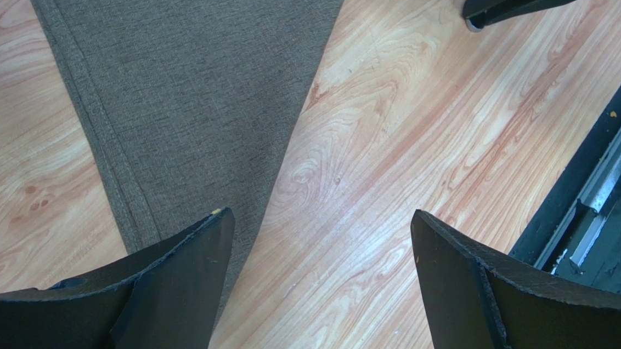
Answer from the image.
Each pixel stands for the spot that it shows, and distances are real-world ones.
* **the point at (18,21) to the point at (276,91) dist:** 17 cm.
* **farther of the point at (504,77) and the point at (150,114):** The point at (504,77).
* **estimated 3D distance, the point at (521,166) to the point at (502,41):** 12 cm.
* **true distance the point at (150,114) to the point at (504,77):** 30 cm.
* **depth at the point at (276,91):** 26 cm.
